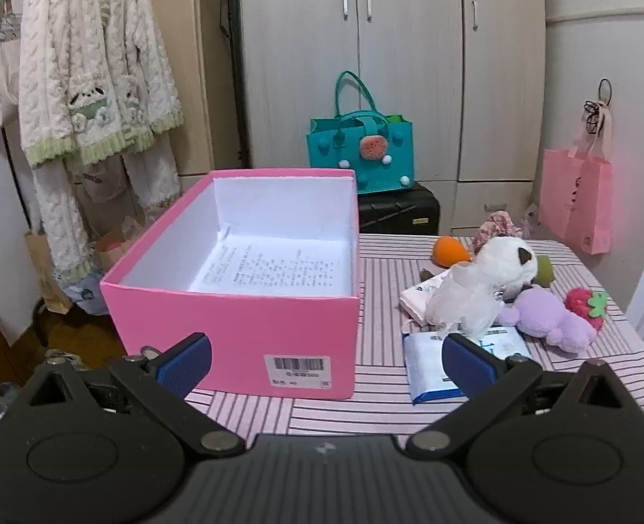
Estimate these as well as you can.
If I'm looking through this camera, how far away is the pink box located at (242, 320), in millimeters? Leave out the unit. 246
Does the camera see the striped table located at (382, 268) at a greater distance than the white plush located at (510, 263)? yes
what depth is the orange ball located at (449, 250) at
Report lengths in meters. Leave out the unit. 0.448
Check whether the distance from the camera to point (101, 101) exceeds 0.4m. yes
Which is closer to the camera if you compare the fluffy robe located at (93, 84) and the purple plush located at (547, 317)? purple plush
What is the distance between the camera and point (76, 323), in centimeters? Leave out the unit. 132.5
